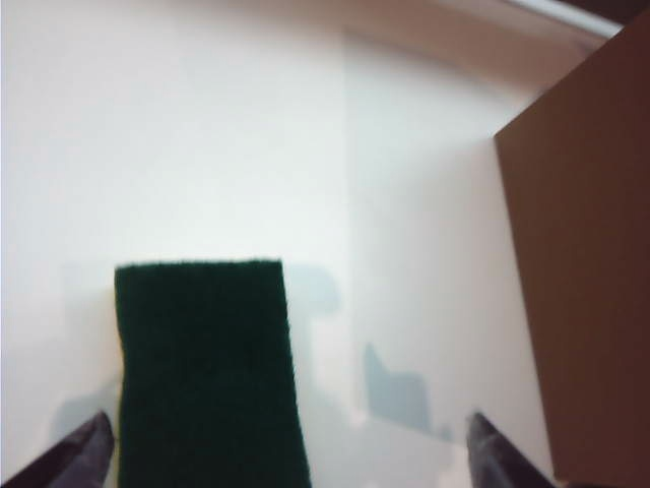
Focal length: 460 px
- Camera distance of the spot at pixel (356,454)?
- Close to 0.223 meters.
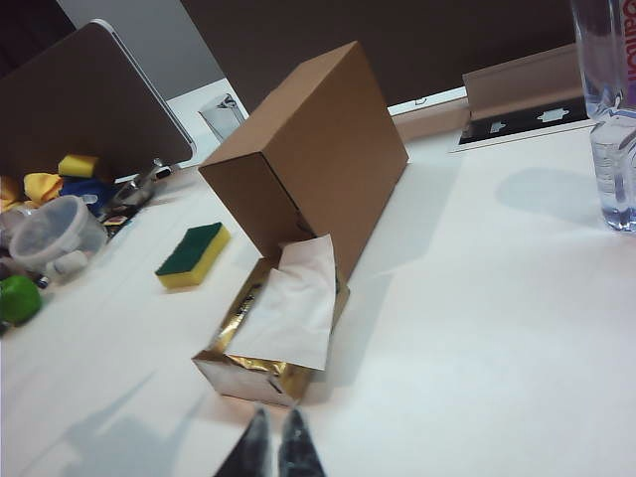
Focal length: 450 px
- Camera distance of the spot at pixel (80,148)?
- Close to 1.132 meters.
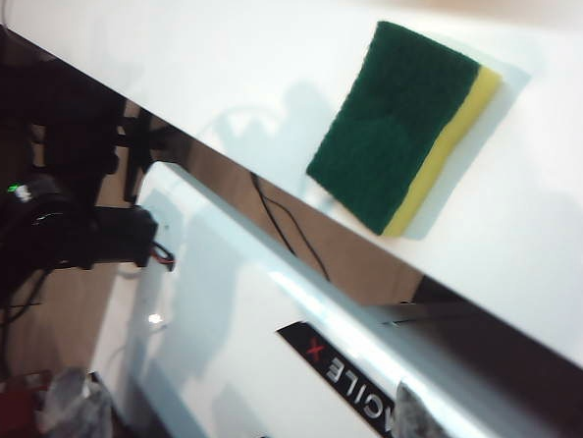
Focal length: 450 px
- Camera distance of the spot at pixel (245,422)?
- Close to 0.378 meters.
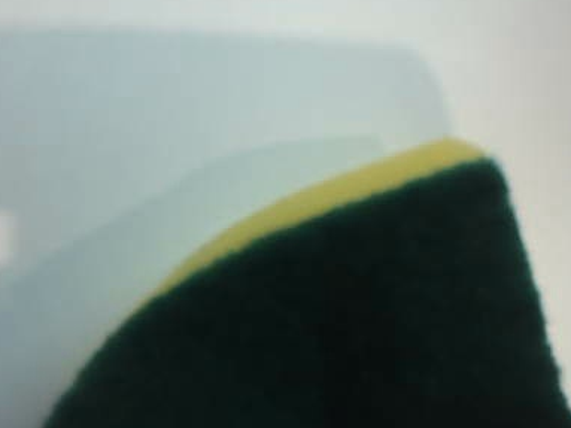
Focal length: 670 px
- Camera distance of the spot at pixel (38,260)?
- Close to 0.100 meters.
